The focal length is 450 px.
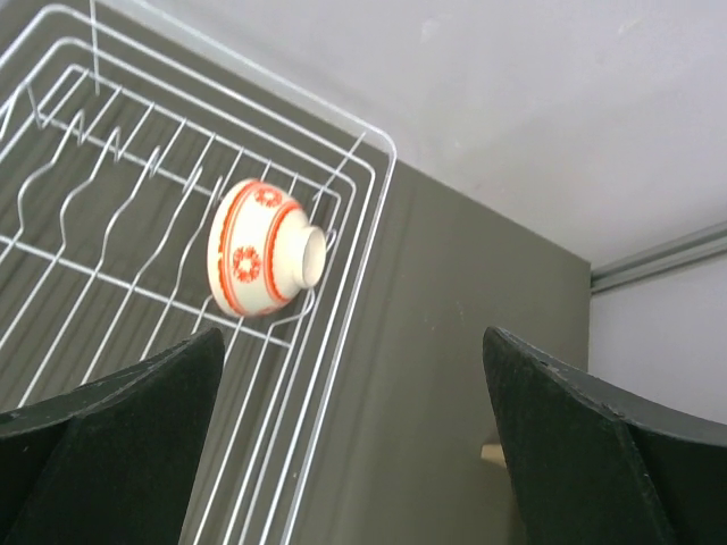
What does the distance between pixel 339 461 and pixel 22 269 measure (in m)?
0.312

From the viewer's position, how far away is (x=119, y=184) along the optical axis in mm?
400

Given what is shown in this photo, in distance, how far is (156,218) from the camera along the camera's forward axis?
0.403 m

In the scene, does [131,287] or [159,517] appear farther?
[131,287]

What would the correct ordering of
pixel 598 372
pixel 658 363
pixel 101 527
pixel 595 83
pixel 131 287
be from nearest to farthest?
1. pixel 101 527
2. pixel 131 287
3. pixel 595 83
4. pixel 658 363
5. pixel 598 372

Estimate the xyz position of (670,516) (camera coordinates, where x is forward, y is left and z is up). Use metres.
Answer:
(0.062, -0.043, -0.034)

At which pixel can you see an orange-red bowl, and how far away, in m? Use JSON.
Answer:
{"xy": [261, 263], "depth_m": 0.324}

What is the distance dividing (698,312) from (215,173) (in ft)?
1.868

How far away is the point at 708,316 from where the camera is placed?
1.683 feet

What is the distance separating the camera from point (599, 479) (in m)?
0.079

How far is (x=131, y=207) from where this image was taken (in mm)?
397

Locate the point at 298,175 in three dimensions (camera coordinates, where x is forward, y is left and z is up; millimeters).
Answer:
(470, 69, 107)

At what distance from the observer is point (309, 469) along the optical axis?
1.306 feet

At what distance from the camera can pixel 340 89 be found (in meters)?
0.487

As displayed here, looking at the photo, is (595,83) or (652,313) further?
(652,313)

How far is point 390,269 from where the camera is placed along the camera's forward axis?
501 millimetres

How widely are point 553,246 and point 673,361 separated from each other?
203mm

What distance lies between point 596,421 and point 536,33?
39.7 centimetres
